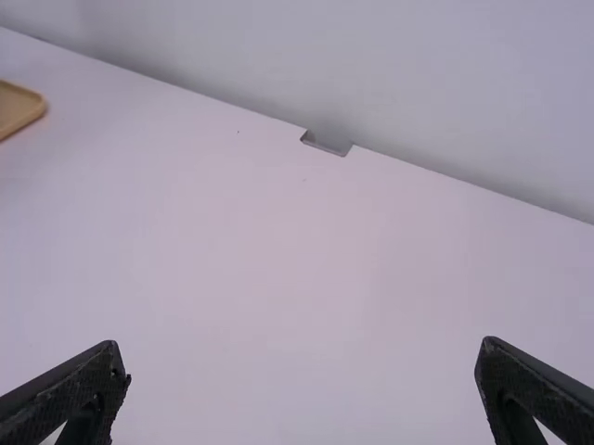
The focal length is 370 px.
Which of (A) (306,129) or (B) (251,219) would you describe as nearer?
(B) (251,219)

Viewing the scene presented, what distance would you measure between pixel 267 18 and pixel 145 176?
24.2cm

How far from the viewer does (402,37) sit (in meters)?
0.39

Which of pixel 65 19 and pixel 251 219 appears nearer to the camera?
pixel 251 219

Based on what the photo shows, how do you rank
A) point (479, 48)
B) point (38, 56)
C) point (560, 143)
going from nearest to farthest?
point (479, 48)
point (560, 143)
point (38, 56)

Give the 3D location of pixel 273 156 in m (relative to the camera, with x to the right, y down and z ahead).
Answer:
(-0.031, -0.088, 0.454)

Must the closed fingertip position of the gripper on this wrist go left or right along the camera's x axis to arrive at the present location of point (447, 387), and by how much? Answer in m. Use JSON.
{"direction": "right", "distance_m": 0.117}

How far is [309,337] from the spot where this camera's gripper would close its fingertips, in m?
0.22

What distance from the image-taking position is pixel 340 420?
265mm

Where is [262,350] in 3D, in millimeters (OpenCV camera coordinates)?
(-29, 101, 295)

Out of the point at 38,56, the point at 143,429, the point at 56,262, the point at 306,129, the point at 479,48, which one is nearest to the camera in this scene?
the point at 143,429

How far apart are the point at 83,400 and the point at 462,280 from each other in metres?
0.34

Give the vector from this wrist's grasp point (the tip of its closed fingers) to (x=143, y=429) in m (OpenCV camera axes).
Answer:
(-0.110, 0.109, 0.160)

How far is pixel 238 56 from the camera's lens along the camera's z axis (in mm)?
494

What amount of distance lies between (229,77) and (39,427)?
1.718 ft

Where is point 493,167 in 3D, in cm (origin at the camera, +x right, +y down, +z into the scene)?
(23.9, -7.3, 44.3)

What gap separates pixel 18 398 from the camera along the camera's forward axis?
2.54 inches

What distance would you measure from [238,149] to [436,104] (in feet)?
0.80

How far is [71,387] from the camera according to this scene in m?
0.07

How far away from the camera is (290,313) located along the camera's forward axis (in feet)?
1.04

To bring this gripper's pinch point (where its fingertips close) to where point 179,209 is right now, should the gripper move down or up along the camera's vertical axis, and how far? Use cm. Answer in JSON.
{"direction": "up", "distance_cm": 5.4}

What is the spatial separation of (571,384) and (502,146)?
42.1 centimetres

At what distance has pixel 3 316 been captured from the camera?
302 mm

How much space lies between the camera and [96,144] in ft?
1.48

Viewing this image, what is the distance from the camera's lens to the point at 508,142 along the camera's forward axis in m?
0.42

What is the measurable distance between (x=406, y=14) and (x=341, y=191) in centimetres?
19.6

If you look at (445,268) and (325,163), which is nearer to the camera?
(445,268)
